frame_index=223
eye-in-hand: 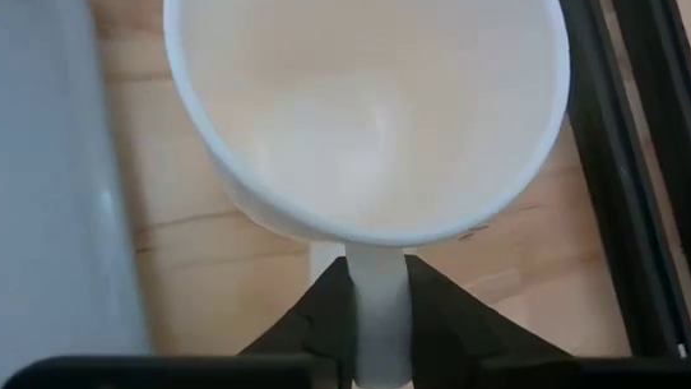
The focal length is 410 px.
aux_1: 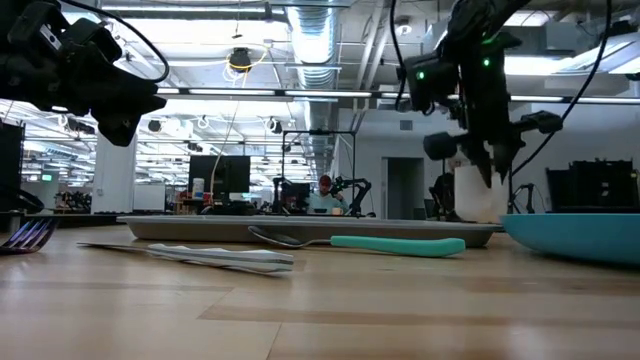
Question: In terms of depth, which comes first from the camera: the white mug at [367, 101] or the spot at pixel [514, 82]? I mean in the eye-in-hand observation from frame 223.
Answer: the spot at pixel [514, 82]

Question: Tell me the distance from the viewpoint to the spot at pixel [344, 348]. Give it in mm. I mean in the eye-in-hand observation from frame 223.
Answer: 63 mm

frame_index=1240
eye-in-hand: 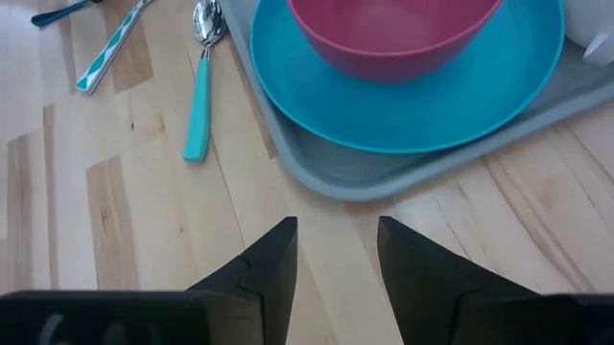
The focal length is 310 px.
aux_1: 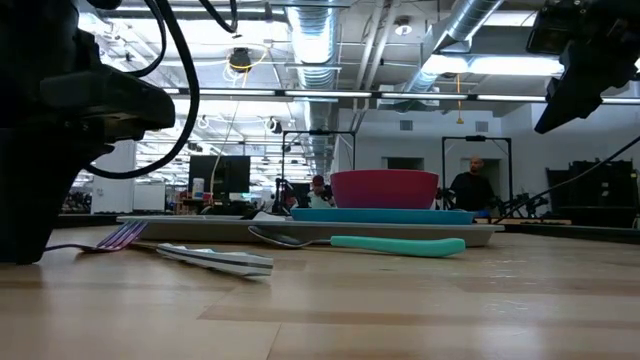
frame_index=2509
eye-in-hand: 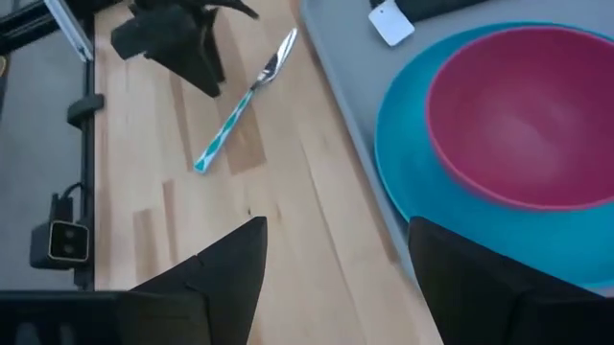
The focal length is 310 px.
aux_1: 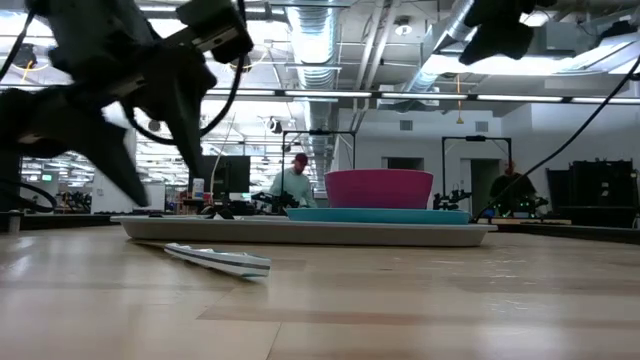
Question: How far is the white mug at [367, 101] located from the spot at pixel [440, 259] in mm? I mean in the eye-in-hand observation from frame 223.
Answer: 105 mm

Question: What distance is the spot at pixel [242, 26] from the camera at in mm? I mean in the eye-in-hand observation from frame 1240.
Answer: 311 mm

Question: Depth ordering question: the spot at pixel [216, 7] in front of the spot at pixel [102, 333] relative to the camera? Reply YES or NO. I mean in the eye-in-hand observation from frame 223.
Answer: YES

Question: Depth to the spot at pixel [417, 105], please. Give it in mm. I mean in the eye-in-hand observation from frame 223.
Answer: 144 mm

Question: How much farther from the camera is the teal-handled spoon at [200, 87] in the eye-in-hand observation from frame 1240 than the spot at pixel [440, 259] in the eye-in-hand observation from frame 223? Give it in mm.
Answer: 85 mm

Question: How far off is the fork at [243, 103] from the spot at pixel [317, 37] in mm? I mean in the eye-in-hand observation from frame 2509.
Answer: 120 mm

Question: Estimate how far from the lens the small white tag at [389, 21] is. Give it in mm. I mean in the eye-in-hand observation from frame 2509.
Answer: 370 mm

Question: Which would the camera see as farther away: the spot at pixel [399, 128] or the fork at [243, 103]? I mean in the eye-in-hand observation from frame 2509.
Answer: the fork at [243, 103]

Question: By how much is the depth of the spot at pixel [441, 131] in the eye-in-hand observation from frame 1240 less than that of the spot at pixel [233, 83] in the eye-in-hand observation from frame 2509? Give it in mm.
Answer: 164 mm

